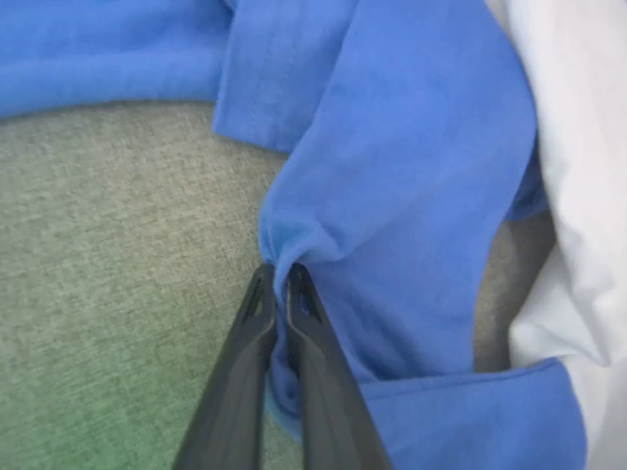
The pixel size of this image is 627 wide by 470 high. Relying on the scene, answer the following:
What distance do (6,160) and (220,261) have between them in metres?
0.080

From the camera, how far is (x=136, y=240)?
0.110m

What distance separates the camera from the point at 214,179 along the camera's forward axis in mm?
121

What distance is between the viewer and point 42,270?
0.098 m

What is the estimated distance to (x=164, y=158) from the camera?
0.384ft

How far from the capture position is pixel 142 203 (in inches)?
4.42

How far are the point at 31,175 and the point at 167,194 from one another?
0.147ft

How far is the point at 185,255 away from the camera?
0.114 m

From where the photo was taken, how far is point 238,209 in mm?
123

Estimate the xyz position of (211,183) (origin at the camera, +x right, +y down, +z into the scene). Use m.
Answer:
(-0.039, -0.019, 0.121)

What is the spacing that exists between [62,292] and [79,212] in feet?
0.089

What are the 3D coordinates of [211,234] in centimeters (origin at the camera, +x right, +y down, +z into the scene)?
(-3.8, 0.0, 11.8)

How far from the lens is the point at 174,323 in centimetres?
10.9

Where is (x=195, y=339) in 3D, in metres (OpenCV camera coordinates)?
(-0.041, 0.036, 0.110)

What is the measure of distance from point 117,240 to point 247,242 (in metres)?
0.045

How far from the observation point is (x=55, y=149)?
0.347 feet

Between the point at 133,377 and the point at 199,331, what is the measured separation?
2.4 centimetres

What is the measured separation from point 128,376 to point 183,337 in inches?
0.78
